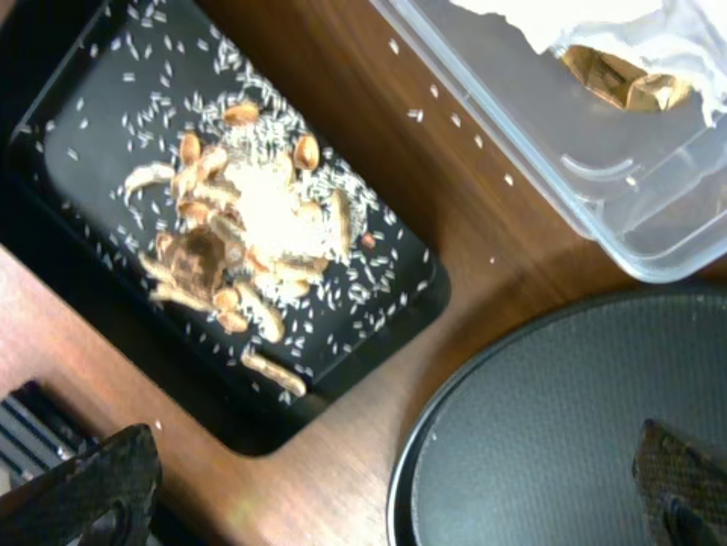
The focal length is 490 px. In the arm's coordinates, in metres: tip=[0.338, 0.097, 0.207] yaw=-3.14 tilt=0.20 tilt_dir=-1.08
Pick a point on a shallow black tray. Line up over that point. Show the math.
Shallow black tray: at (47, 219)
Going straight down, the gripper lands at: (435, 233)
Error right in the picture ≈ -0.257 m
Error up in the picture ≈ 0.002 m
Picture right, in the arm's axes = (cos(yaw), sin(yaw)) = (cos(-3.14), sin(-3.14)) = (-1.000, -0.002)
Picture up, in the arm's axes = (-sin(yaw), cos(yaw)) = (0.002, -1.000)
Move = error right · picture right + error up · picture up = -0.257 · (-1.000, -0.002) + 0.002 · (0.002, -1.000) = (0.257, -0.001) m
Target = tip + move = (0.338, 0.097) + (0.257, -0.001) = (0.595, 0.096) m
Distance to move = √(0.257² + (-0.001)²) = 0.257 m
Already lined up (within 0.02 m)? 0.257 ≥ 0.02, so no
